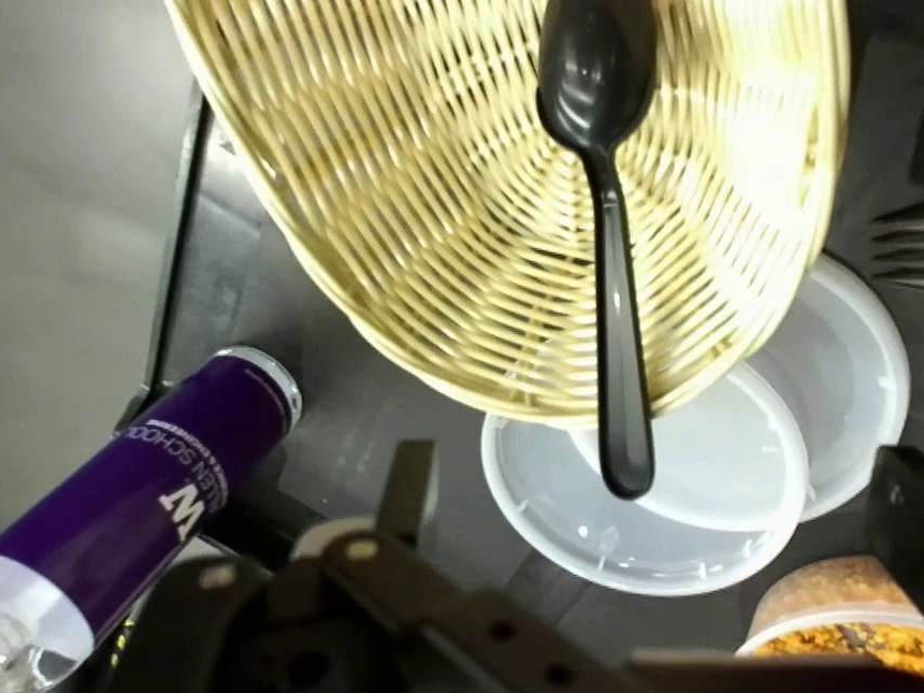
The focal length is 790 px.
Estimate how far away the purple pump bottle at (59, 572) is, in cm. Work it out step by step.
True size: about 4.7 cm
Opposite edges: (17, 522), (111, 633)
Size in pixels = sqrt((111 - 17)^2 + (633 - 522)^2) = 145 px
Distance = focal length * true size / size in pixels = 790 * 4.7 / 145 = 25.6 cm
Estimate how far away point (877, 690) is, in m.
0.090
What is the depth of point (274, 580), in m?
0.113
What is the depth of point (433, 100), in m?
0.257
